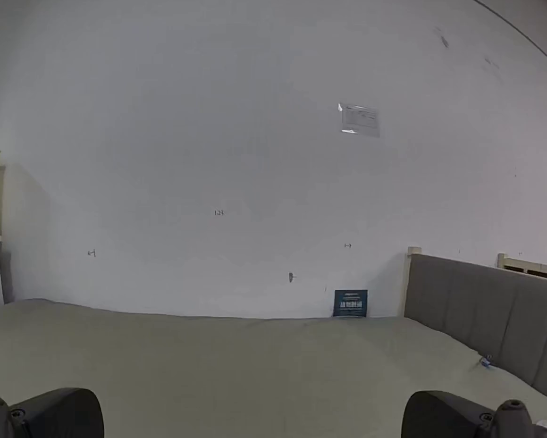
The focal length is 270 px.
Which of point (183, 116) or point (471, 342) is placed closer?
point (471, 342)

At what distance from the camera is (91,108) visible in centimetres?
113.5

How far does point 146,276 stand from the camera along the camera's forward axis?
113.0cm

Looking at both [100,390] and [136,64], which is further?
[136,64]

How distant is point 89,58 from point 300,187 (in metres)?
1.415

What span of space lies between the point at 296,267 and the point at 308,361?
53.5cm

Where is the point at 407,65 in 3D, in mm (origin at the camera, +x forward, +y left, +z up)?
(1352, -805, 953)

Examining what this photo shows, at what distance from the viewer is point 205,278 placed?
3.812 feet

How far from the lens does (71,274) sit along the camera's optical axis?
1.084 meters

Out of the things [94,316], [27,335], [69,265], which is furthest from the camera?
[69,265]

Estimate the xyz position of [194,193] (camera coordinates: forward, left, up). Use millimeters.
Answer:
(1178, 355, 122)

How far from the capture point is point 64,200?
1.101 meters

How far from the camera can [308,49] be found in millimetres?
1279

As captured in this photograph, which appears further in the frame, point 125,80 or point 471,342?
point 125,80

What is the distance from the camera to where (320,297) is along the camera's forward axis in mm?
1220

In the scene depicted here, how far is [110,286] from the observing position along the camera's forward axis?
110.6 cm

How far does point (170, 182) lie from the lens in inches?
45.96

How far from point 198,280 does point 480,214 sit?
168.0 centimetres

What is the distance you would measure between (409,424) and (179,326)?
103.7cm

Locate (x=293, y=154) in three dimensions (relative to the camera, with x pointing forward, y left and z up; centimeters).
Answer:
(123.9, -9.4, 30.5)

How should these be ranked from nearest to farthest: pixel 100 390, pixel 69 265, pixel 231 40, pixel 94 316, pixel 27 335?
pixel 100 390
pixel 27 335
pixel 94 316
pixel 69 265
pixel 231 40

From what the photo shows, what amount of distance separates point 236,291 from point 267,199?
44.1 cm

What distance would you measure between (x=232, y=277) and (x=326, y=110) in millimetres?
928
